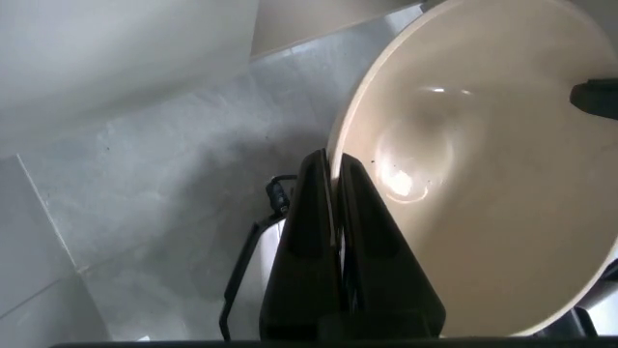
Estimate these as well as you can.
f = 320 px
Find the distance between the spot at column 514, row 182 and the camera. Roughly 15.9 cm.
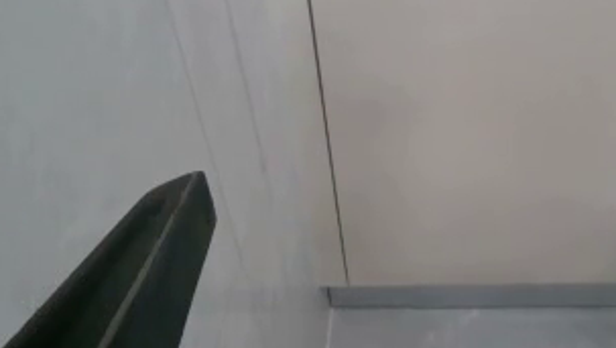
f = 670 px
Find the distance between the spot at column 501, row 208 and the camera. Roughly 68.5 cm.
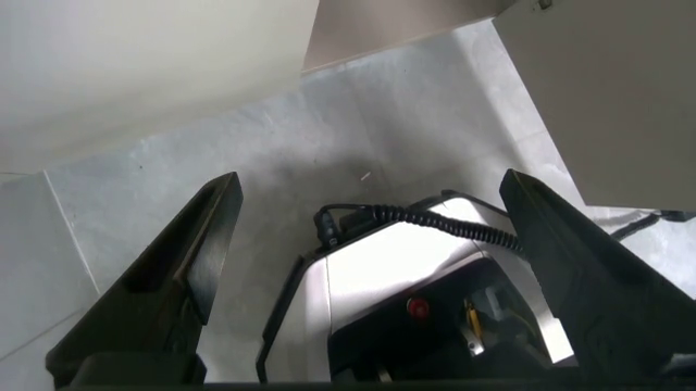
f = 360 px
Find the distance between the spot at column 686, row 105 and the camera. Roughly 42.3 cm.
